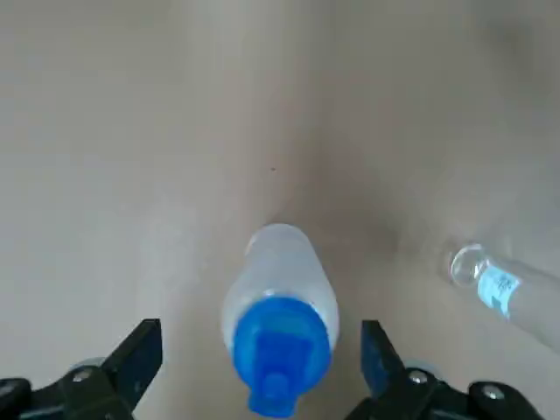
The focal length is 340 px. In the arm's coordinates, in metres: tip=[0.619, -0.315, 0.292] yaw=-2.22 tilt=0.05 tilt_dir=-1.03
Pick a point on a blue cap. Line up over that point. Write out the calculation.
Blue cap: pixel (280, 351)
Where the gripper would land: (265, 312)
Error right in the picture ≈ 0.008 m
Error up in the picture ≈ -0.012 m
Picture right, in the arm's axes = (cos(yaw), sin(yaw)) = (cos(-2.22), sin(-2.22)) = (-0.605, -0.797)
Picture up, in the arm's axes = (-sin(yaw), cos(yaw)) = (0.797, -0.605)
Move = error right * picture right + error up * picture up = 0.008 * (-0.605, -0.797) + (-0.012) * (0.797, -0.605) = (-0.014, 0.001) m
New position = tip + move = (0.619, -0.315) + (-0.014, 0.001) = (0.605, -0.314) m
Distance to move = sqrt((-0.014)^2 + 0.001^2) = 0.014 m
Lined up before the move (within 0.02 m)? 0.014 < 0.02, so yes
